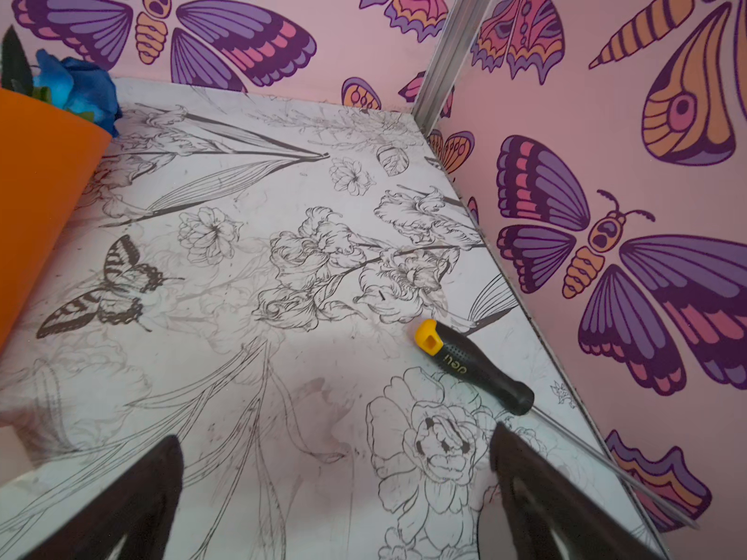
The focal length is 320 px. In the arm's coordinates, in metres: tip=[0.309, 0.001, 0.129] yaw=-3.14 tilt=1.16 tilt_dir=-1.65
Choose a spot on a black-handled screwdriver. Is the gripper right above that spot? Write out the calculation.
Black-handled screwdriver: pixel (474, 365)
Spot straight below the gripper: (293, 500)
Offset right in the picture ≈ 0.125 m
Offset up in the picture ≈ 0.077 m
Picture right, in the arm's axes = (cos(yaw), sin(yaw)) = (cos(-3.14), sin(-3.14)) = (-1.000, -0.002)
Picture up, in the arm's axes = (-sin(yaw), cos(yaw)) = (0.002, -1.000)
Move = offset right × picture right + offset up × picture up = 0.125 × (-1.000, -0.002) + 0.077 × (0.002, -1.000) = (-0.125, -0.077) m
Goal = tip + move = (0.309, 0.001) + (-0.125, -0.077) = (0.184, -0.076) m
Length of the move = √((-0.125)² + (-0.077)²) = 0.147 m
Lined up (within 0.02 m)? 0.147 ≥ 0.02, so no
